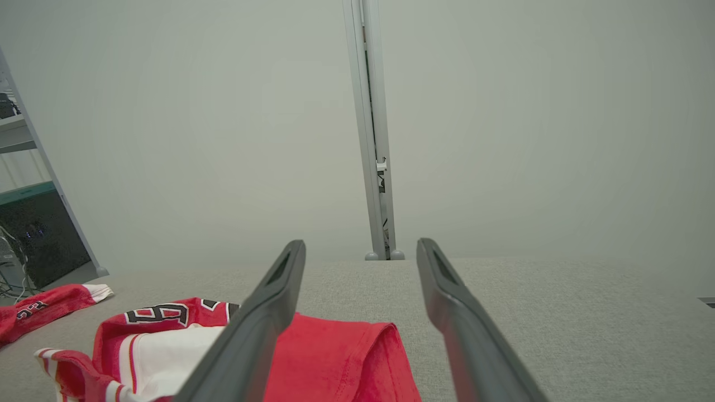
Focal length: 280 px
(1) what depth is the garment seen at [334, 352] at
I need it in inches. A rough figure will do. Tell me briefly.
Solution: Close to 10 inches.
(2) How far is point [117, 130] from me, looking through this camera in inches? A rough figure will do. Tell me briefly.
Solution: Close to 29 inches.
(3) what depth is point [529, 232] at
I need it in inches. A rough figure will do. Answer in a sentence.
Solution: Point [529, 232] sits about 27 inches away.
